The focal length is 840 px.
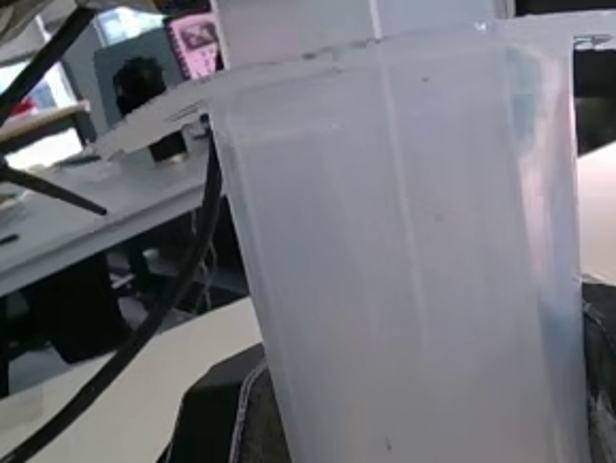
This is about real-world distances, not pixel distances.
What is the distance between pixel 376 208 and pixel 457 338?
0.55 inches

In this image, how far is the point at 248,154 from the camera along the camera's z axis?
0.255ft

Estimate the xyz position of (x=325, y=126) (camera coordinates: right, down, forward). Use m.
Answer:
(0.002, -0.009, 0.075)

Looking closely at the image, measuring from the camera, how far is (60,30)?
0.229 metres

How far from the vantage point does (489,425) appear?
3.03 inches

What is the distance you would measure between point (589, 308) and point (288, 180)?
3.1cm

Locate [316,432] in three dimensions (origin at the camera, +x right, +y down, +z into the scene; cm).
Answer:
(0.1, 2.0, 8.1)

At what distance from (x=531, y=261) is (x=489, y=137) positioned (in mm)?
12

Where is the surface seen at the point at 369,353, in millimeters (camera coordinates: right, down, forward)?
(6, 11, 77)

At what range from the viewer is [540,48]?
0.234ft

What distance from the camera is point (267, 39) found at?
0.080 m

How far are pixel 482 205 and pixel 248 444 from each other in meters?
0.029

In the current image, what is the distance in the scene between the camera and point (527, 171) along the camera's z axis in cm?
7.3

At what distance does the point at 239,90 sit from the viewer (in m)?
0.077

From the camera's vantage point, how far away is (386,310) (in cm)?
7.6

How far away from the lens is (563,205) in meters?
0.075
